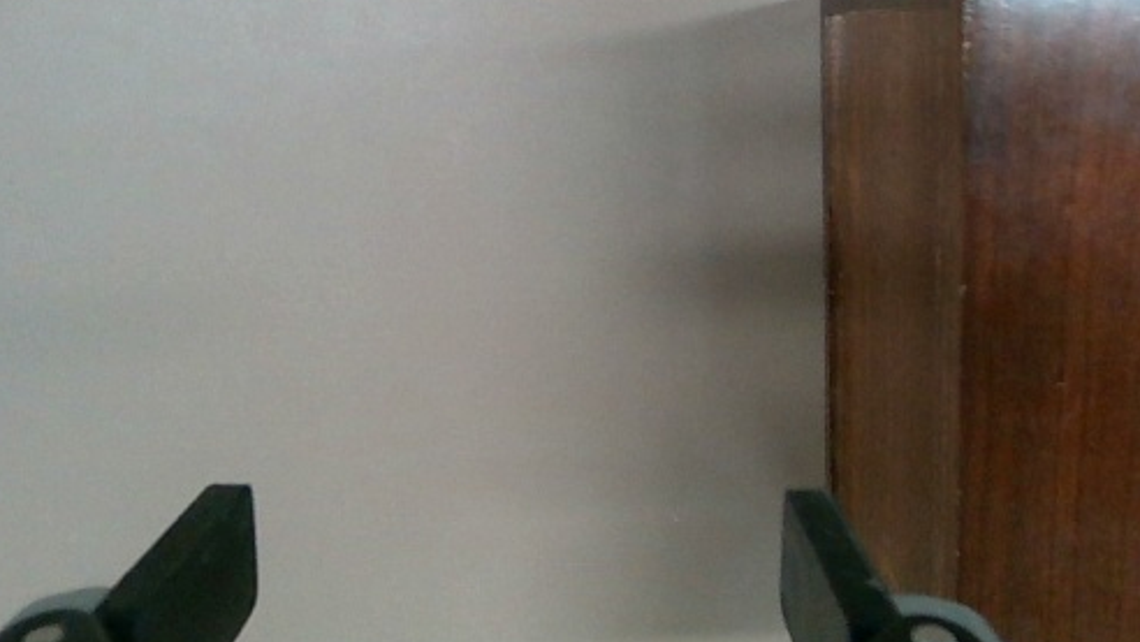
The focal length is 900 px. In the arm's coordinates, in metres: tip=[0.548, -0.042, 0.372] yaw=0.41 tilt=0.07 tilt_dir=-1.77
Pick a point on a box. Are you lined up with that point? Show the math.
Box: at (1080, 327)
Spot straight below the gripper: (583, 209)
Error right in the image: about 0.189 m
Error up in the image: about -0.011 m
Image right, in the arm's axes = (cos(yaw), sin(yaw)) = (cos(0.41), sin(0.41)) = (0.917, 0.399)
Image up, in the arm's axes = (-sin(yaw), cos(yaw)) = (-0.399, 0.917)
Move = error right * image right + error up * image up = 0.189 * (0.917, 0.399) + (-0.011) * (-0.399, 0.917) = (0.178, 0.065) m
Target = tip + move = (0.548, -0.042) + (0.178, 0.065) = (0.726, 0.023) m
Length of the move = sqrt(0.178^2 + 0.065^2) = 0.189 m
Lined up (within 0.02 m)? 0.189 >= 0.02, so no
